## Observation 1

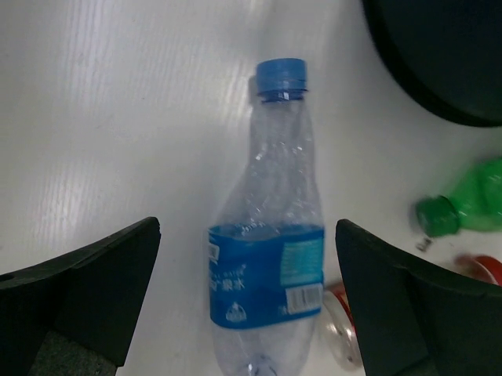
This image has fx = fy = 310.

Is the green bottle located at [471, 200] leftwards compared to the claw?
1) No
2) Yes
1
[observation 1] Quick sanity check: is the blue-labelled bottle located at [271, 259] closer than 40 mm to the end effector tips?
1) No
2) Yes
1
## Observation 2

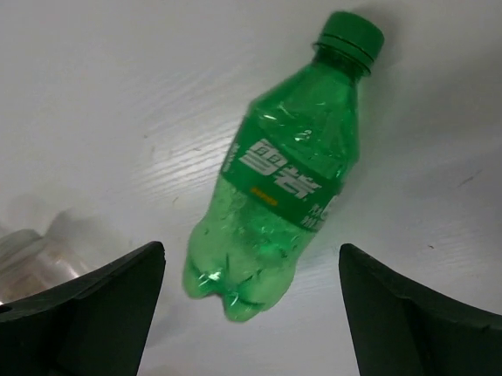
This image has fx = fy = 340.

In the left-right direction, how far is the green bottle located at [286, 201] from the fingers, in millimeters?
Right 16 mm
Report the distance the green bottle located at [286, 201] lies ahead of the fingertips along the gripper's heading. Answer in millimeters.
21 mm
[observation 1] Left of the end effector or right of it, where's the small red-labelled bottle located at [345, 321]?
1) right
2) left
1
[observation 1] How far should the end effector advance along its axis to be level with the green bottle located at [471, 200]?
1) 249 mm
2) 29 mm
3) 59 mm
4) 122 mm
3
